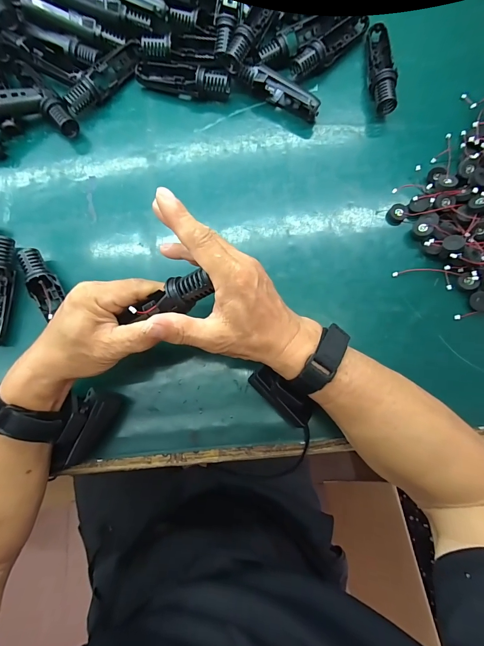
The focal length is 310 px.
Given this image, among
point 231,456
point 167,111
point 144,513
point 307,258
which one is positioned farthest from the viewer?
point 144,513

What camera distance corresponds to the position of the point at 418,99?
1.308 ft

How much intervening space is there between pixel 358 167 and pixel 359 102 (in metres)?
0.098

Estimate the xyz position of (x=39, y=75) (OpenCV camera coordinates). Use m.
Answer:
(-0.266, -0.325, 0.410)

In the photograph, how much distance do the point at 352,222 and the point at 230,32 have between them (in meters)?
0.271

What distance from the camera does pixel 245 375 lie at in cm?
34.7

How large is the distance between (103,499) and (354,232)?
1.810 ft

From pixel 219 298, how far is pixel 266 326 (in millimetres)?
46

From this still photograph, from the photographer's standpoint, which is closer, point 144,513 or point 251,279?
point 251,279

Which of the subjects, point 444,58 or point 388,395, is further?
point 444,58

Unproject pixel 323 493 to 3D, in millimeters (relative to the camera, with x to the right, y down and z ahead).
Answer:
(220, 463, 848)

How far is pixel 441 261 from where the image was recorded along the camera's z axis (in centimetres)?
35.6

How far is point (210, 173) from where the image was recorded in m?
0.392

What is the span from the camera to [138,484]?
1.680 ft

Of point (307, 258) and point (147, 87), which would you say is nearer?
point (307, 258)

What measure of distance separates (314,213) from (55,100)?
347mm

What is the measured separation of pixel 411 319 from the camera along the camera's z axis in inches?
13.79

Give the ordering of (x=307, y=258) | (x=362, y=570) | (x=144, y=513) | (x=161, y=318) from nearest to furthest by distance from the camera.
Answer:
(x=161, y=318) < (x=307, y=258) < (x=144, y=513) < (x=362, y=570)

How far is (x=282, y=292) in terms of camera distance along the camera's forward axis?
0.364 meters

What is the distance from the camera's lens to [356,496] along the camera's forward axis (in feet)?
2.572

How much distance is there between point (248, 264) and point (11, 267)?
28.7 centimetres

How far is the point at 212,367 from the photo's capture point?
0.347m

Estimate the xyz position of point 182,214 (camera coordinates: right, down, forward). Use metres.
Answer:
(-0.045, -0.083, 0.239)
